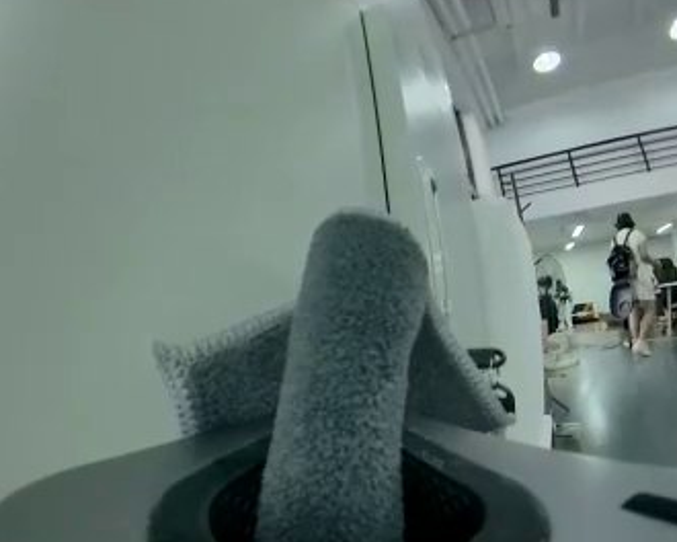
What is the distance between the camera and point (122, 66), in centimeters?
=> 6.4 centimeters
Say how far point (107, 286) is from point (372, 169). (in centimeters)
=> 15.0 centimeters
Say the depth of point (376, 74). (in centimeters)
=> 20.3 centimeters
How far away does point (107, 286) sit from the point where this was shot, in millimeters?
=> 60 millimeters
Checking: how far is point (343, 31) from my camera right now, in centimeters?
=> 17.8 centimeters
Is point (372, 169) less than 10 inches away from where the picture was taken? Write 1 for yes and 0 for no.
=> 1
